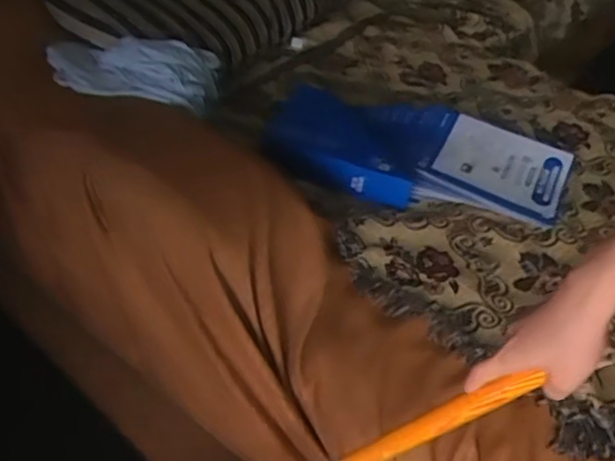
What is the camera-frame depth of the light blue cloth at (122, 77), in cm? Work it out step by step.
Edge pixels: (45, 52), (217, 82)
Actual span parallel to the image plane ~ 32.0 cm
Span in pixels = sqrt((217 - 45)**2 + (82 - 52)**2) = 175 px
Focal length ~ 650 px
Distance from the camera = focal length * actual span / span in pixels = 650 * 32.0 / 175 = 118.9 cm
